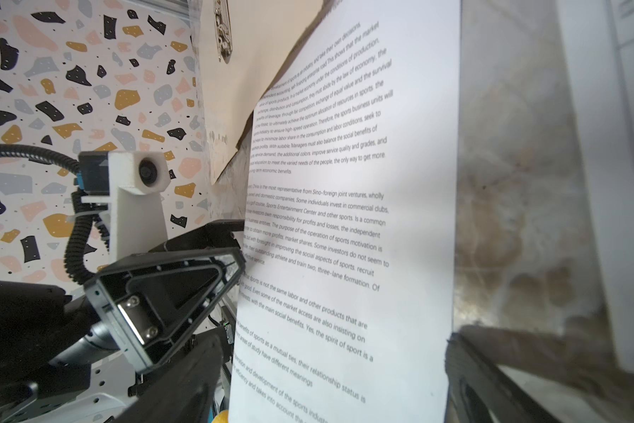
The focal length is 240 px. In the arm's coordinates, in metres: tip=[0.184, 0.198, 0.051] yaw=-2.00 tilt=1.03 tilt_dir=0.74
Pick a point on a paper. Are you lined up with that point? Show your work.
Paper: at (345, 297)
Spot straight below the gripper: (397, 316)
Error right in the picture ≈ -0.033 m
Error up in the picture ≈ -0.002 m
Picture right, in the arm's axes = (cos(yaw), sin(yaw)) = (cos(-2.00), sin(-2.00)) = (-0.416, -0.909)
Picture up, in the arm's axes = (-sin(yaw), cos(yaw)) = (0.909, -0.416)
Move = error right × picture right + error up × picture up = -0.033 × (-0.416, -0.909) + (-0.002) × (0.909, -0.416) = (0.012, 0.031) m
Target = tip + move = (0.184, 0.198) + (0.012, 0.031) = (0.196, 0.229) m
Length of the move = √(0.012² + 0.031²) = 0.033 m
Lined up (within 0.02 m)? 0.033 ≥ 0.02, so no
